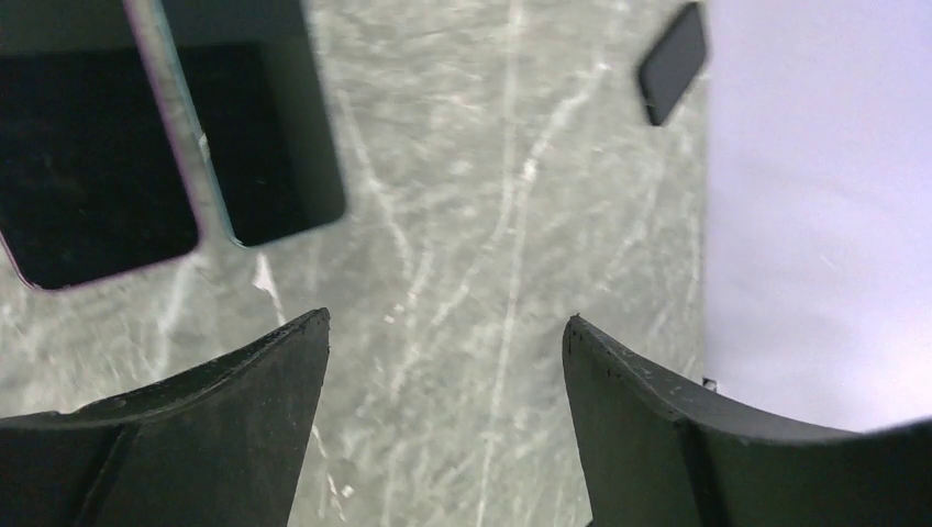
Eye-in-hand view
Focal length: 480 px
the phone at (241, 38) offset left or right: Left 10.7 cm.
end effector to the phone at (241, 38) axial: 15.5 cm.
